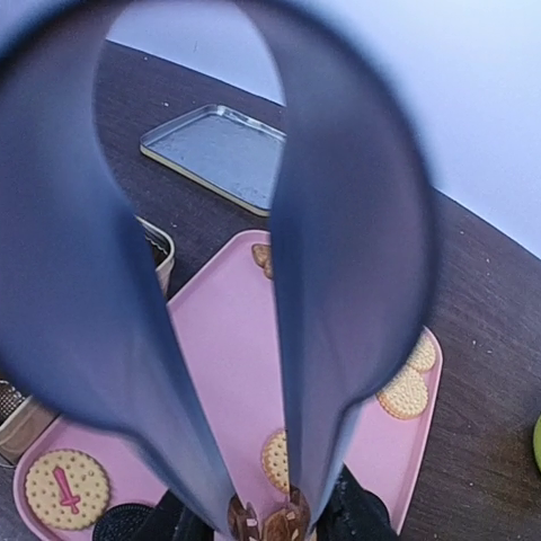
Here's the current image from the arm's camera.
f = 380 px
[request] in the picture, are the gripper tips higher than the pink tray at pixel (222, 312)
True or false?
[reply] False.
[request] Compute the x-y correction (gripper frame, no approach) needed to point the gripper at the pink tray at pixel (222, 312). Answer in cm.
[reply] 3 centimeters left and 6 centimeters down.
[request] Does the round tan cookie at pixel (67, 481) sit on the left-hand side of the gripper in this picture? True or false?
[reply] True.
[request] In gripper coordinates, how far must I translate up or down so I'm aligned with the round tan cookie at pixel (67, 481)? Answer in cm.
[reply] 9 centimeters down.
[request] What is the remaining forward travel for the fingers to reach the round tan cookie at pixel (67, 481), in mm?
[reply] 48 millimeters.
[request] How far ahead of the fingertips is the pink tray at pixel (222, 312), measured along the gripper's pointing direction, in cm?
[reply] 19 centimeters.
